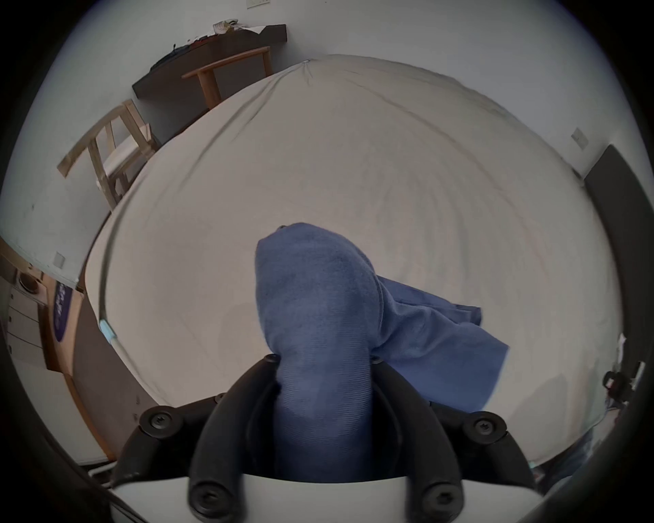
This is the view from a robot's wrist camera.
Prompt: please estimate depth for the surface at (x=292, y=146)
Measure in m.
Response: 0.268

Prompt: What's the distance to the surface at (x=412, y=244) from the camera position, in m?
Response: 0.200

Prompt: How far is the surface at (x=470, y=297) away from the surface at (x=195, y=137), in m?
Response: 0.575

